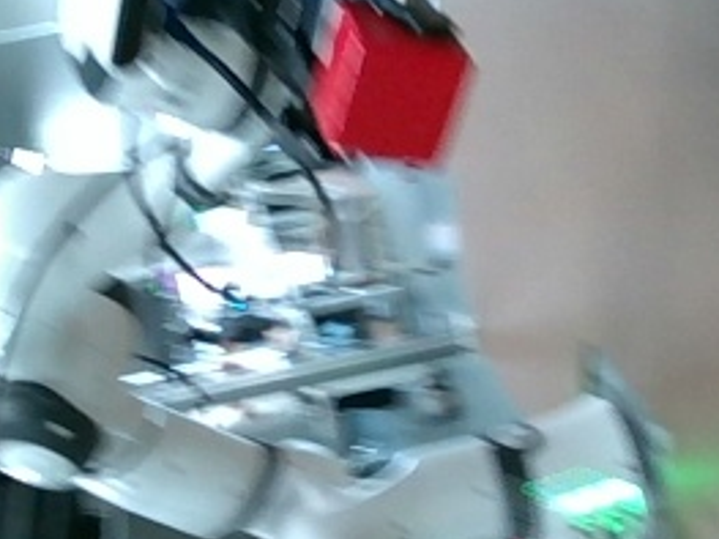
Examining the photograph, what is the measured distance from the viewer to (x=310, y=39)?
0.450 meters

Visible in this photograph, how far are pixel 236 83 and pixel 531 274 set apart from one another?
0.958 meters

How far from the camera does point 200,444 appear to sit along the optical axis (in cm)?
100.9

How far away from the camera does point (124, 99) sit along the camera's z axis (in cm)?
49.0

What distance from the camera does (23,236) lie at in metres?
0.822

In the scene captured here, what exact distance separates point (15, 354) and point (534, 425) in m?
0.579

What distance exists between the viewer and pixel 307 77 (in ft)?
1.501

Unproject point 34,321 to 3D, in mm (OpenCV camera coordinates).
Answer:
(-260, 42, 835)

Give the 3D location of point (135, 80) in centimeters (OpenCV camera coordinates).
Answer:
(-10.1, -8.4, 47.9)

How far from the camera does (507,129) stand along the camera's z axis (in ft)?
4.485

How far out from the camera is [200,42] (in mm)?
467

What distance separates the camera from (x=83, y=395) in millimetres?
882

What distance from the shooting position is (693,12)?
0.826 meters

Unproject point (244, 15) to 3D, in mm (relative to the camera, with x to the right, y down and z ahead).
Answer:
(-50, -108, 460)
